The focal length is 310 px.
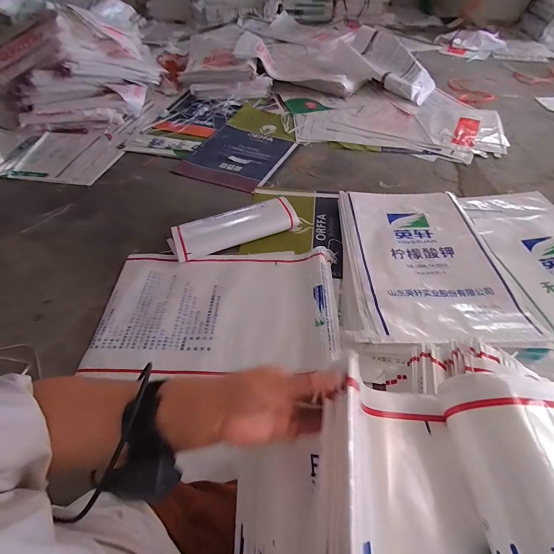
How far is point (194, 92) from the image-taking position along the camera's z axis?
81.70 inches

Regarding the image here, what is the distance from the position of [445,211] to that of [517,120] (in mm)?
1284

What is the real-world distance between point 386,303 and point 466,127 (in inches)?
61.63

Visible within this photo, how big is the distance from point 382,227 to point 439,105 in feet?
5.181

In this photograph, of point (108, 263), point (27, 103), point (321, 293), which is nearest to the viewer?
point (321, 293)

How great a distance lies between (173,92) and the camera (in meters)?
2.125

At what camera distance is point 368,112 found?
6.719ft

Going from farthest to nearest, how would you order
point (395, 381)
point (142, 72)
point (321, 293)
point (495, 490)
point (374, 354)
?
1. point (142, 72)
2. point (321, 293)
3. point (374, 354)
4. point (395, 381)
5. point (495, 490)

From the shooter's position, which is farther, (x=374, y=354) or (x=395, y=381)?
(x=374, y=354)

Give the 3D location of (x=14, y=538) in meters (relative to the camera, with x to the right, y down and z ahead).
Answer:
(-0.166, 0.166, 0.194)

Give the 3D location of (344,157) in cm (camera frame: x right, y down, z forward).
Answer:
(36.9, -65.4, 168.0)

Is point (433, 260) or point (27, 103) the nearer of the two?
point (433, 260)

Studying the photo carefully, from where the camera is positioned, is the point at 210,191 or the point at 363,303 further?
the point at 210,191

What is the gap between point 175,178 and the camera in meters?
1.649

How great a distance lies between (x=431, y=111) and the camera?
2.090m

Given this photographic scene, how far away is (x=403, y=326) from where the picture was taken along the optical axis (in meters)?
0.921

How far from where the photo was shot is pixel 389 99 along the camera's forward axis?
7.152 ft

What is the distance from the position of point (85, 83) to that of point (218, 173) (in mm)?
1245

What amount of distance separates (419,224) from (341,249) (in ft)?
1.130

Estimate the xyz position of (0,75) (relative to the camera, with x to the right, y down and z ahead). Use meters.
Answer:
(-1.778, -1.297, 1.965)

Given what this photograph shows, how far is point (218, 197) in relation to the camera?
1.585m

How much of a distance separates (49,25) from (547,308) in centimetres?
259.1

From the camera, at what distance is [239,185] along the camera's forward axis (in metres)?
1.579
